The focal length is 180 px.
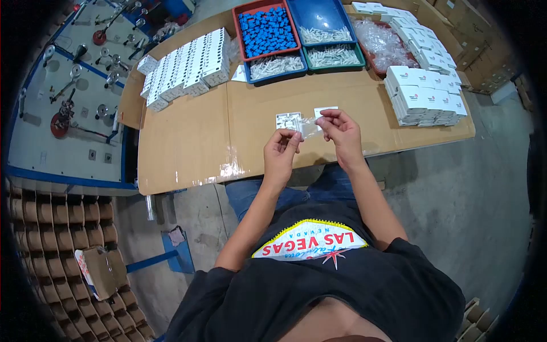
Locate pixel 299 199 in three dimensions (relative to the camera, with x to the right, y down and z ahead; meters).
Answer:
(0.070, 0.072, 0.488)

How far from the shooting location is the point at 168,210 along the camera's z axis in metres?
1.50

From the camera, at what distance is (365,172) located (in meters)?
0.33

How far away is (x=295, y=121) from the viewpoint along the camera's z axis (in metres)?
0.57

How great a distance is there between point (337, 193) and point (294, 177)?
2.726ft

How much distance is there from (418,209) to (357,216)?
4.058 feet

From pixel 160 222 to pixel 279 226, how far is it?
1673 mm

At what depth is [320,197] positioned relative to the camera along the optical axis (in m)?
0.47

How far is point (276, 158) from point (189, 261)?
162.3 centimetres

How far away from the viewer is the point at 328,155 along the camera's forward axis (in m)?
0.54

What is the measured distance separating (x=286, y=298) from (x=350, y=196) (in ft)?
1.09

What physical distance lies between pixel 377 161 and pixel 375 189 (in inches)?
37.42

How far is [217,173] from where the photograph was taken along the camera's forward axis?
2.037 ft

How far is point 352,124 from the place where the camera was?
0.34 metres

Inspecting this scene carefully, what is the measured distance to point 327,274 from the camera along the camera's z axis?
0.21 metres

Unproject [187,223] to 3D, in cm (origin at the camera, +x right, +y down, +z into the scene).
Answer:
(-81.1, 46.0, 144.0)

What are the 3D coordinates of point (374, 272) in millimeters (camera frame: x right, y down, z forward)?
(147, 146, 196)

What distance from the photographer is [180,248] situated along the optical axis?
1427 millimetres
